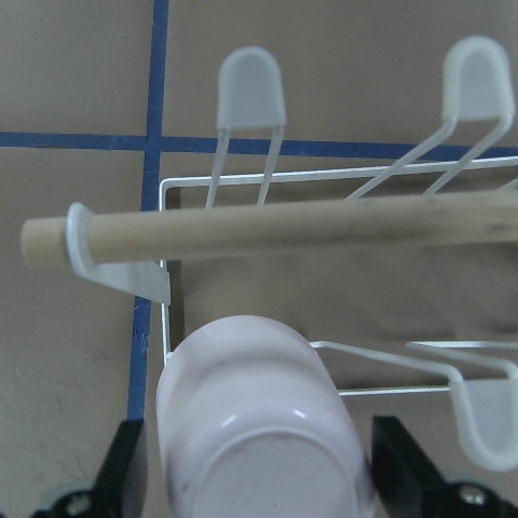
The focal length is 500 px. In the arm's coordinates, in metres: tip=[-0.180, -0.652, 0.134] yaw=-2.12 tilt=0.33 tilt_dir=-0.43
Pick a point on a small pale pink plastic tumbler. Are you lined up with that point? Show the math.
Small pale pink plastic tumbler: pixel (257, 442)
Going straight down, the gripper lands at: (257, 439)
Offset right in the image ≈ 0.000 m
Offset up in the image ≈ 0.002 m
Image right, in the arm's axes = (cos(yaw), sin(yaw)) = (cos(-2.12), sin(-2.12)) = (-0.522, -0.853)
Image up, in the arm's axes = (-sin(yaw), cos(yaw)) = (0.853, -0.522)
Move = offset right * image right + offset up * image up = 0.000 * (-0.522, -0.853) + 0.002 * (0.853, -0.522) = (0.002, -0.001) m
New position = tip + move = (-0.180, -0.652) + (0.002, -0.001) = (-0.178, -0.653) m
Length of the move = sqrt(0.002^2 + (-0.001)^2) = 0.002 m
Lined up (within 0.02 m)? 0.002 < 0.02, so yes
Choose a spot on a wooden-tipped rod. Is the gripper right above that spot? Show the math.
Wooden-tipped rod: pixel (304, 225)
Going straight down, the gripper lands at: (257, 439)
Offset right in the image ≈ 0.013 m
Offset up in the image ≈ 0.057 m
Image right, in the arm's axes = (cos(yaw), sin(yaw)) = (cos(-2.12), sin(-2.12)) = (-0.522, -0.853)
Image up, in the arm's axes = (-sin(yaw), cos(yaw)) = (0.853, -0.522)
Move = offset right * image right + offset up * image up = 0.013 * (-0.522, -0.853) + 0.057 * (0.853, -0.522) = (0.042, -0.041) m
New position = tip + move = (-0.180, -0.652) + (0.042, -0.041) = (-0.138, -0.693) m
Length of the move = sqrt(0.042^2 + (-0.041)^2) = 0.059 m
Lined up (within 0.02 m)? 0.059 >= 0.02, so no
